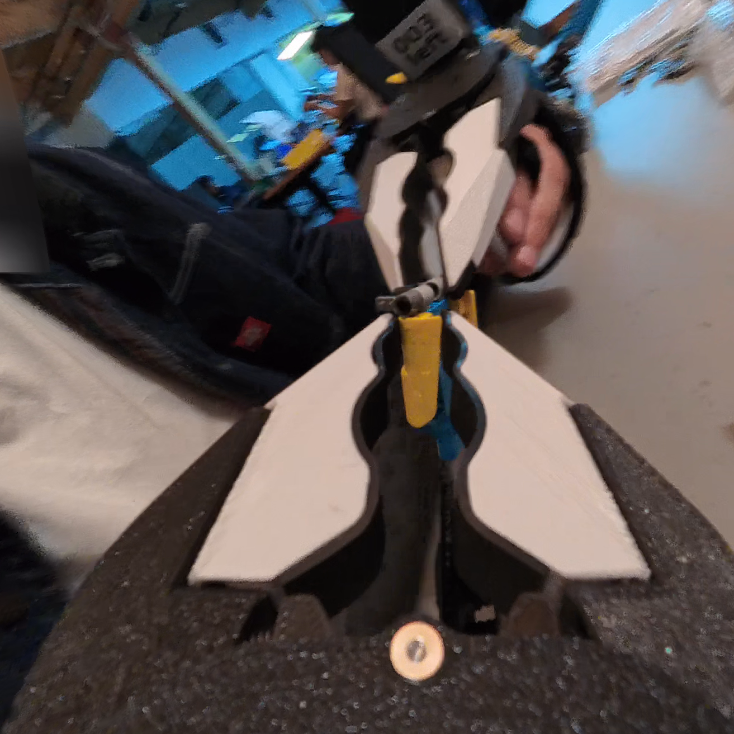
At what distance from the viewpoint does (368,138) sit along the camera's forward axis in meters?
3.220

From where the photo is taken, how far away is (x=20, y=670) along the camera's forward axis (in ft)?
0.871

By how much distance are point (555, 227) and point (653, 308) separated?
7.5 cm

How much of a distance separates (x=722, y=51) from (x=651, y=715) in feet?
1.591

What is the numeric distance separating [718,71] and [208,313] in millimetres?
484

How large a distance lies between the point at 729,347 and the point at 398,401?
8.05 inches

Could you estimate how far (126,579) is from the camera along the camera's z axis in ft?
0.223

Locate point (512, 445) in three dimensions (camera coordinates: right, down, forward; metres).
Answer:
(0.028, 0.015, 0.082)

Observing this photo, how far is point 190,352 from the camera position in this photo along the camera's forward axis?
421 mm

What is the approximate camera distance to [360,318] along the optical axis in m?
0.468

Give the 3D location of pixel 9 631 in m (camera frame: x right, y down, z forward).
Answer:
(-0.193, 0.145, 0.275)

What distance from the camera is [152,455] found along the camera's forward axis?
377 millimetres

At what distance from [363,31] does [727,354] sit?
24.0cm

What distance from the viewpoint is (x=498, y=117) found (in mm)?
186

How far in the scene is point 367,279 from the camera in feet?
1.462

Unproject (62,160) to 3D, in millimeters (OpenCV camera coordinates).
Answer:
(-236, -164, 387)

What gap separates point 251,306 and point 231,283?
0.027 meters

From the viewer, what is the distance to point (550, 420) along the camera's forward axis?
8.7cm
